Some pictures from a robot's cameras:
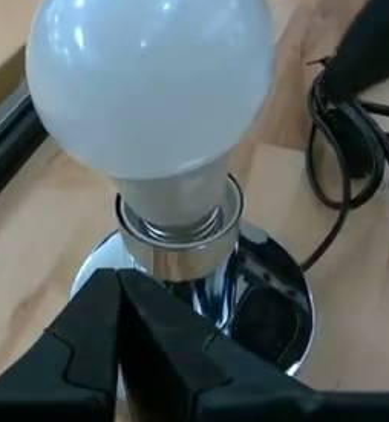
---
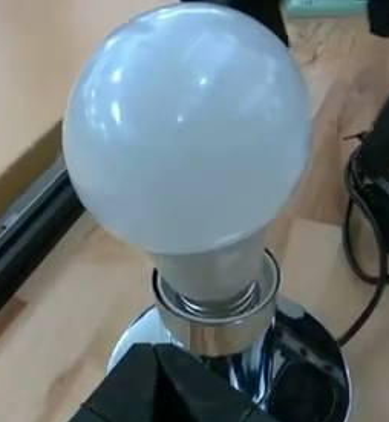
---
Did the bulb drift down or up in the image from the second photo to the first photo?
Up.
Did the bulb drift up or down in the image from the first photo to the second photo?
Down.
